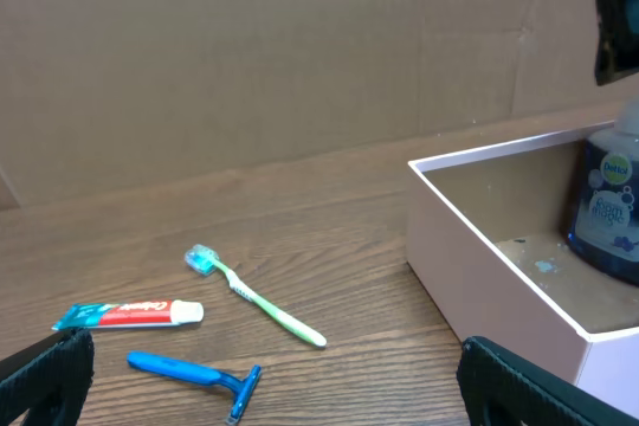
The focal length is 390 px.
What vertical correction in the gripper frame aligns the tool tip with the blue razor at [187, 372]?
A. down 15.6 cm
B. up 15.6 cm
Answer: A.
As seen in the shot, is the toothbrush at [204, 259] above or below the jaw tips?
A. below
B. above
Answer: B.
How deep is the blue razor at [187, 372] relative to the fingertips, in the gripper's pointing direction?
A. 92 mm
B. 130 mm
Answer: B.
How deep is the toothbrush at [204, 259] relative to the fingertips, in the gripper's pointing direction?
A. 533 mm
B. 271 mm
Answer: B.
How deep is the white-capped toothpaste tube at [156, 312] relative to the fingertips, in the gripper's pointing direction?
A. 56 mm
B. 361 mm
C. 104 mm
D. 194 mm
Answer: D.
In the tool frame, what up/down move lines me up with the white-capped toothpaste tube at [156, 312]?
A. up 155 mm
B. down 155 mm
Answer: B.
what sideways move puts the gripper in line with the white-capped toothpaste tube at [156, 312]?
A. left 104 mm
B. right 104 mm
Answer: A.
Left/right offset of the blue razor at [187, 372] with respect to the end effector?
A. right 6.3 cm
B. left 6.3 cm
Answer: B.
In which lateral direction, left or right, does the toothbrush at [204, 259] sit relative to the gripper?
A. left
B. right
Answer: A.
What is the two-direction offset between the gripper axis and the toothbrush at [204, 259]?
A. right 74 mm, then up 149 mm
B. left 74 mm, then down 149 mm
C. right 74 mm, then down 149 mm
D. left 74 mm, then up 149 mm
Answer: B.
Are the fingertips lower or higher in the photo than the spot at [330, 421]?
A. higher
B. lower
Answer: A.
